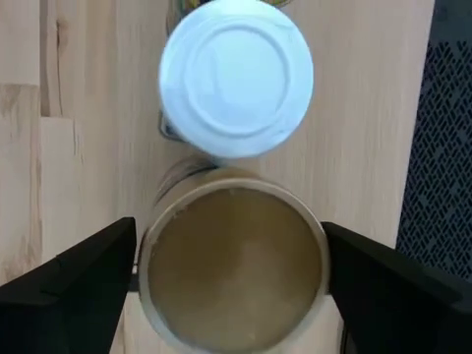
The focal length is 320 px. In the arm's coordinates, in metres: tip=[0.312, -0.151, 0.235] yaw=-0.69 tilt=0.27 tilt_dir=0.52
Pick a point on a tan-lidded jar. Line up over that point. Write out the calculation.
Tan-lidded jar: at (233, 258)
Spot straight below the gripper: (229, 233)
Offset right in the picture ≈ -0.002 m
Offset up in the picture ≈ -0.003 m
Picture right, in the arm's axes = (cos(yaw), sin(yaw)) = (cos(-0.69), sin(-0.69)) = (0.771, -0.637)
Picture up, in the arm's axes = (-sin(yaw), cos(yaw)) = (0.637, 0.771)
Move = offset right * picture right + offset up * picture up = -0.002 * (0.771, -0.637) + (-0.003) * (0.637, 0.771) = (-0.003, -0.001) m
New position = tip + move = (0.312, -0.151) + (-0.003, -0.001) = (0.309, -0.152) m
Distance to move = sqrt((-0.003)^2 + (-0.001)^2) = 0.003 m
Lined up before moving (within 0.02 m)? 0.003 < 0.02, so yes
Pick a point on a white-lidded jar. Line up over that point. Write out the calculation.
White-lidded jar: at (237, 76)
Spot straight below the gripper: (229, 233)
Offset right in the picture ≈ 0.000 m
Offset up in the picture ≈ 0.049 m
Picture right, in the arm's axes = (cos(yaw), sin(yaw)) = (cos(-0.69), sin(-0.69)) = (0.771, -0.637)
Picture up, in the arm's axes = (-sin(yaw), cos(yaw)) = (0.637, 0.771)
Move = offset right * picture right + offset up * picture up = 0.000 * (0.771, -0.637) + 0.049 * (0.637, 0.771) = (0.031, 0.038) m
New position = tip + move = (0.312, -0.151) + (0.031, 0.038) = (0.343, -0.113) m
Distance to move = sqrt(0.031^2 + 0.038^2) = 0.049 m
Lined up before moving (within 0.02 m)? 0.049 >= 0.02, so no
